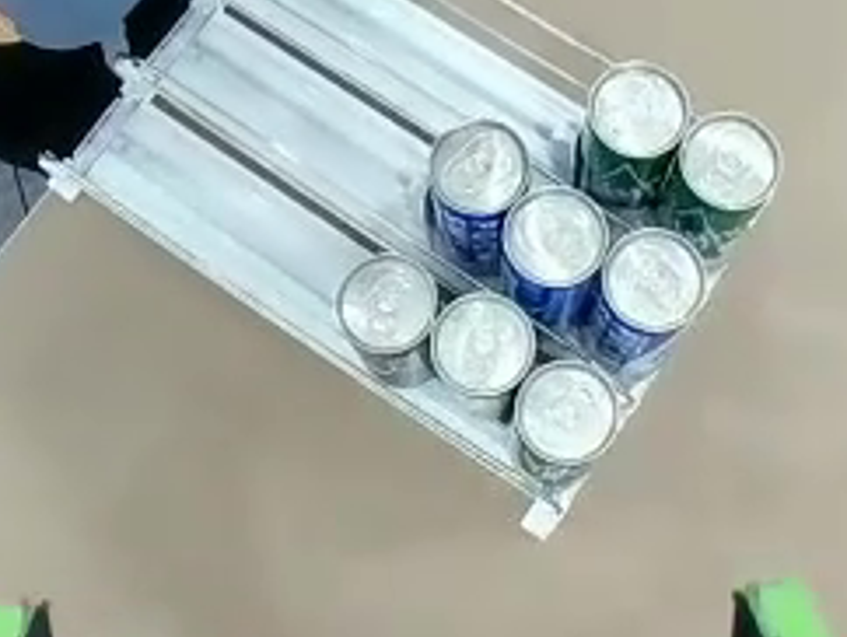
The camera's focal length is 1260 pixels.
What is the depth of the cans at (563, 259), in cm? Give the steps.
Real span ≈ 4.8 cm
Edge pixels: (503, 244), (598, 269)
Apparent span = √((598 − 503)² + (269 − 244)²) = 98 px
Depth = focal length × real span ÷ apparent span = 1260 × 4.8 ÷ 98 = 61.7 cm
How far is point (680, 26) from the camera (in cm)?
78.9
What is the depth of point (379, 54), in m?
0.795
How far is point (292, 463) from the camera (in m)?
0.732
